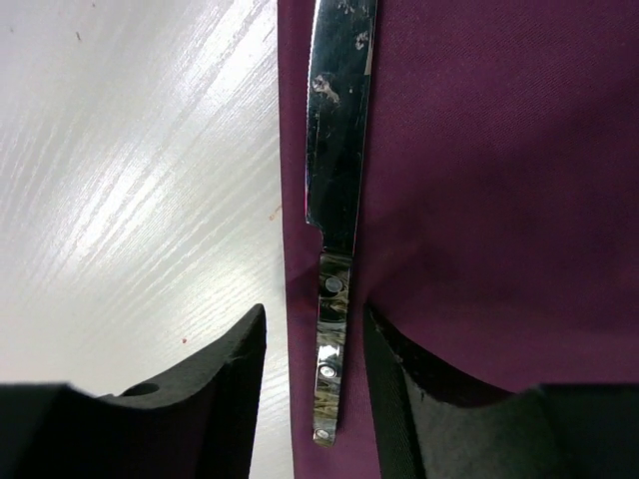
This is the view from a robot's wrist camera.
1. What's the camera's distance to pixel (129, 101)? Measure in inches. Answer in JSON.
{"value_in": 5}
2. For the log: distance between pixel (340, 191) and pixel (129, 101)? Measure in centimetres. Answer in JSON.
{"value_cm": 8}
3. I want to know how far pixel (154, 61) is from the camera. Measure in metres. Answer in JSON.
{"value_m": 0.12}
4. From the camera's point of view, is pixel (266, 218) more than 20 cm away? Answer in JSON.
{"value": false}
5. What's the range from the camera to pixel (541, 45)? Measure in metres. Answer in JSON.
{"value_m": 0.09}
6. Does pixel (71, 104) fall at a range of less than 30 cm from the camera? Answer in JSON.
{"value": true}
